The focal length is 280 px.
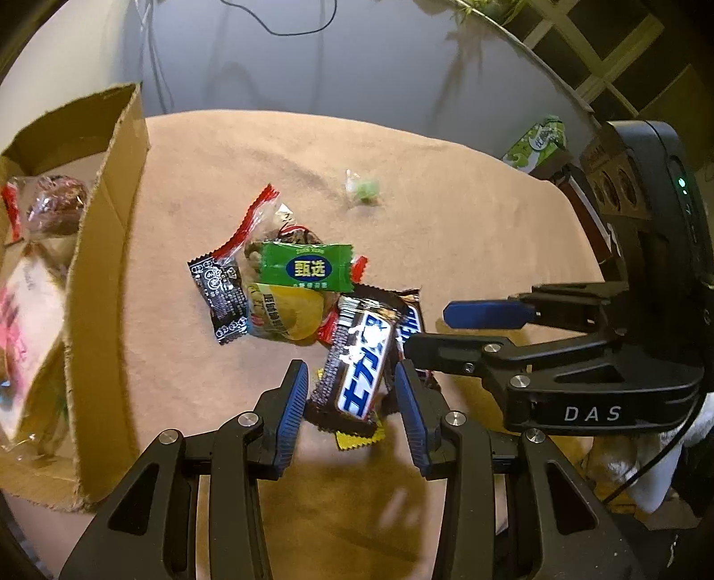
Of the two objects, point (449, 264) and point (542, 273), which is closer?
point (449, 264)

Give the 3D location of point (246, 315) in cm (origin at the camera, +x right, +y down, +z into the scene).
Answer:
(-5.6, 0.9, 14.0)

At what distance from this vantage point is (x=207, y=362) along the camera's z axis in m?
0.129

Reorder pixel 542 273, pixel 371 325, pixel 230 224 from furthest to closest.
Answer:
pixel 542 273
pixel 230 224
pixel 371 325

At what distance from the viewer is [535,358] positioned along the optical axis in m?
0.082

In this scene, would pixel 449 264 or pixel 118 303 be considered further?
pixel 449 264

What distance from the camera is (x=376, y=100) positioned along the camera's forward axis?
1.825 feet

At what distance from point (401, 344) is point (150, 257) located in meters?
0.160

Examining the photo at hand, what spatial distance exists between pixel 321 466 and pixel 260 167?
0.661 feet

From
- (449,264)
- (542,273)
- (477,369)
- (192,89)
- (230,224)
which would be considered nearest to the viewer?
(477,369)

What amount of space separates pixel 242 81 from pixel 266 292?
60.3 cm

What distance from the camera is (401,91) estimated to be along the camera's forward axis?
53.5cm

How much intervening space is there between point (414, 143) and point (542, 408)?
0.276m

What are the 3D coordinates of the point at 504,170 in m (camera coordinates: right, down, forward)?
(0.216, -0.180, 0.314)

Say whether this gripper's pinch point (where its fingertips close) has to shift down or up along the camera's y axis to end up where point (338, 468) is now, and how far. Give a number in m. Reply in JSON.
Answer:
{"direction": "down", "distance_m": 0.059}

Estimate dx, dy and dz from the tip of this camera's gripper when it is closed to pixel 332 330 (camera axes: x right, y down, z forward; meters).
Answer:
(-0.010, -0.017, 0.020)

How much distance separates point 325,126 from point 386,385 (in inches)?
8.87

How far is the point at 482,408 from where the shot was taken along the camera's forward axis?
0.174m

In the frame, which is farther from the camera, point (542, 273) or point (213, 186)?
point (542, 273)

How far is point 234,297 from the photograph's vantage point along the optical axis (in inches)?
5.47

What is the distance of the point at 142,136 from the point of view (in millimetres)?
131

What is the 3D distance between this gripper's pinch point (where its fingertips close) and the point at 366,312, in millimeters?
30

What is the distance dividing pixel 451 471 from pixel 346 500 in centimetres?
9.5

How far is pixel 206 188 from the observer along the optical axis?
6.35 inches

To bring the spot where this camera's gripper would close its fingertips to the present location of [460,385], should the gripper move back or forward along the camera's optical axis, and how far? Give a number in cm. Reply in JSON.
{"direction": "forward", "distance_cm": 4.4}

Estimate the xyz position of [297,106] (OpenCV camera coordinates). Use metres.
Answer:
(-0.131, -0.466, 0.541)

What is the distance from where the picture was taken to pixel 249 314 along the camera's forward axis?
0.450ft
